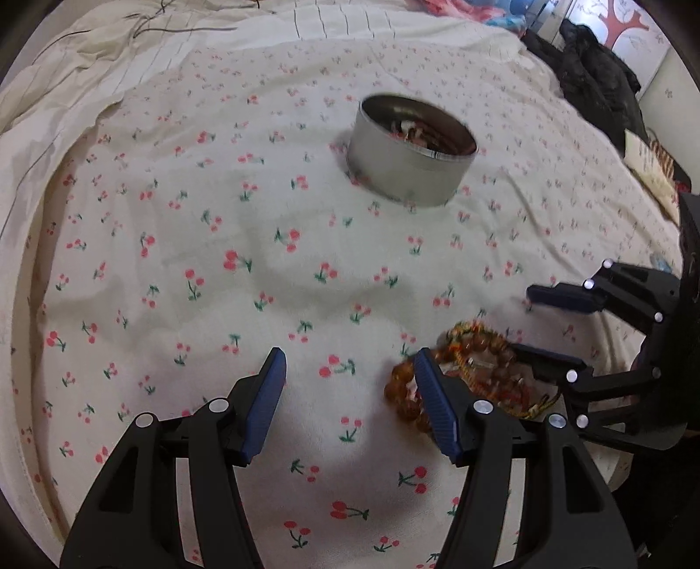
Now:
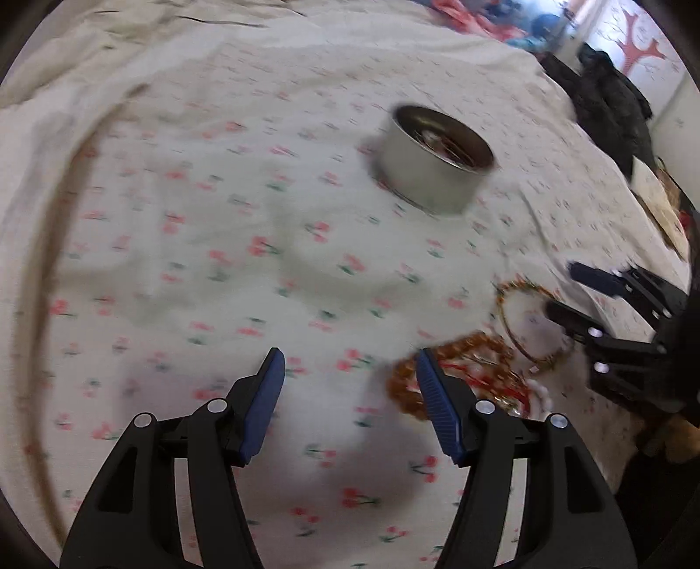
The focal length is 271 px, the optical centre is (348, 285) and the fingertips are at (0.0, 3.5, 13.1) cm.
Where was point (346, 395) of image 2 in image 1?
[331, 407]
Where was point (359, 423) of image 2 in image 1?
[348, 435]
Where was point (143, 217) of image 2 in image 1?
[120, 241]
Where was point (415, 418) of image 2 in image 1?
[404, 427]
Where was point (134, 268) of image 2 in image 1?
[115, 294]
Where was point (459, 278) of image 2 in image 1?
[444, 275]
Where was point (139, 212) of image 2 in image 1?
[116, 237]
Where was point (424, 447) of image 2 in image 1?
[414, 457]
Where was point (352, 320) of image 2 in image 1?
[332, 330]
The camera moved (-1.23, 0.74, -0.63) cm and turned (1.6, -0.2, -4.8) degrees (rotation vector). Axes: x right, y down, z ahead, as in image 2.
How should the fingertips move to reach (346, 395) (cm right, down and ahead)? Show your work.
In image 1: (331, 407)
Lens distortion: too large to triangulate
Depth by eye ≈ 12.5 cm
Right of the camera ≈ -0.1 cm
Down from the camera ≈ 5.4 cm
Offset = (right, down, depth) − fingertips = (-0.1, 5.4, 12.5) − (0.0, 3.5, 13.1) = (-0.1, 1.9, -0.6) cm
Between the fingers? maybe
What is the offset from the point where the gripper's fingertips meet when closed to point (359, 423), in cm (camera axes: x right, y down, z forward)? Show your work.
In image 1: (348, 435)
Lens distortion: too large to triangulate
Depth by eye ≈ 11.8 cm
Right of the camera ≈ 0.6 cm
Down from the camera ≈ 6.7 cm
Offset = (right, down, depth) − fingertips = (0.6, 6.7, 11.8) − (0.0, 3.5, 13.1) = (0.6, 3.2, -1.3) cm
Between the fingers? no
